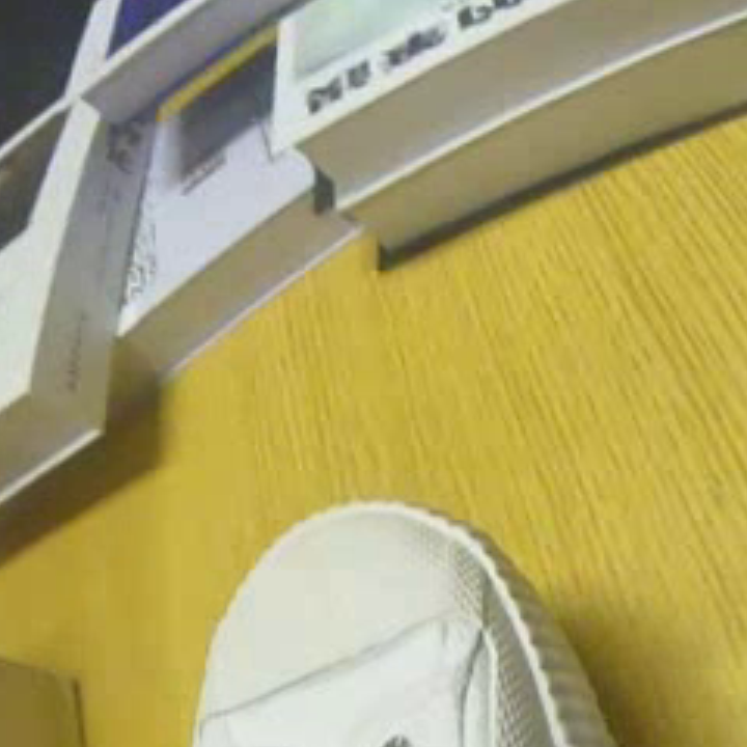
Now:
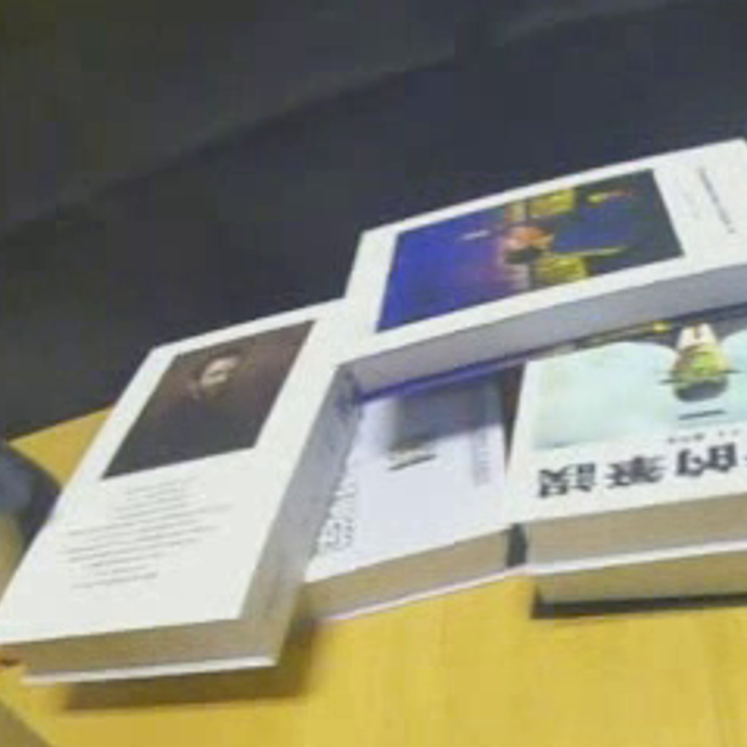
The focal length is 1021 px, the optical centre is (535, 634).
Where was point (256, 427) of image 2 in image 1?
[29, 212]
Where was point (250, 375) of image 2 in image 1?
[19, 175]
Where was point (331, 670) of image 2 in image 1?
[183, 425]
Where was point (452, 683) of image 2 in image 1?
[312, 375]
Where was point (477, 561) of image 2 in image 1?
[299, 236]
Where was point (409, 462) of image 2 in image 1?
[201, 178]
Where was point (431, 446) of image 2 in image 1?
[220, 154]
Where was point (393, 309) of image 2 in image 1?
[124, 37]
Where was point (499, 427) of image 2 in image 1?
[283, 109]
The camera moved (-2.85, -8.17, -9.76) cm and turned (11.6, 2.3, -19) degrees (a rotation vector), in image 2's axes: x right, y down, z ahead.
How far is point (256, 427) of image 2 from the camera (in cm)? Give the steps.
Same point in image 1: (29, 212)
Lens distortion: too large to triangulate
Depth by eye ≈ 52.4 cm
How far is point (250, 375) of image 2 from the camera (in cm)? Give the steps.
Same point in image 1: (19, 175)
Lens distortion: too large to triangulate
Depth by eye ≈ 57.1 cm
